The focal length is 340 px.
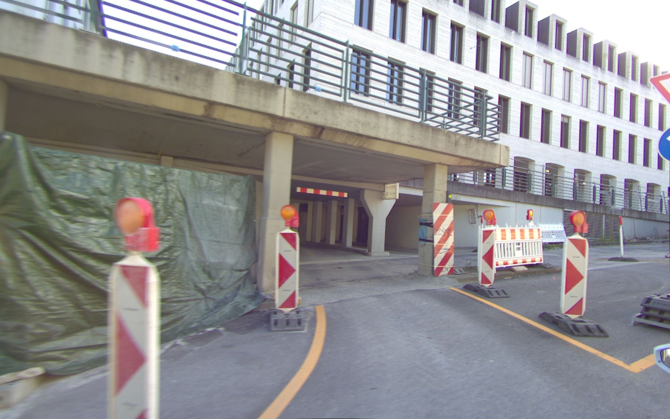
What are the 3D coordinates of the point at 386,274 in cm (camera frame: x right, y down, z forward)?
(126, 154, 882)

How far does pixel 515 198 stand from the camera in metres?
16.8

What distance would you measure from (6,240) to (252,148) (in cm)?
573

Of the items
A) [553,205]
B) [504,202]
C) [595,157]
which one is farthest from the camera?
[595,157]

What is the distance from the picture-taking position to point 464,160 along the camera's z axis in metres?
8.08

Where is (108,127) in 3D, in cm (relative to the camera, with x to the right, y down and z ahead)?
(-470, -166, 706)

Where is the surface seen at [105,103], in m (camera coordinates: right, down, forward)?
(-3.43, -1.54, 5.07)

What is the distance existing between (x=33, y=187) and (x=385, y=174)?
8.94 meters

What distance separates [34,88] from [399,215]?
15302 millimetres

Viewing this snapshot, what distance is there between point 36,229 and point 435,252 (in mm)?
6856

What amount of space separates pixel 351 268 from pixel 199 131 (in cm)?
510

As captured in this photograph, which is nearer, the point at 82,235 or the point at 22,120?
the point at 82,235

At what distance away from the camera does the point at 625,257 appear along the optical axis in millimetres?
11947

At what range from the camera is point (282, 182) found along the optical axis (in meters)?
6.06

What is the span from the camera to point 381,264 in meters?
10.5

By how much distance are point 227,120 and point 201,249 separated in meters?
2.08

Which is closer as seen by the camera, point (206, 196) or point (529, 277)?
point (206, 196)

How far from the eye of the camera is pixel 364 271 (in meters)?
9.23

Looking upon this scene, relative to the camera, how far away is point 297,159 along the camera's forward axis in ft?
30.2

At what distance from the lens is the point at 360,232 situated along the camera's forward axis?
2122 centimetres

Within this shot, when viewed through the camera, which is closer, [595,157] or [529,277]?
[529,277]

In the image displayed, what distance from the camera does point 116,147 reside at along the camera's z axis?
28.9ft

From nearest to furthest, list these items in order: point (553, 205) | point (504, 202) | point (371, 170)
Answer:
1. point (371, 170)
2. point (504, 202)
3. point (553, 205)
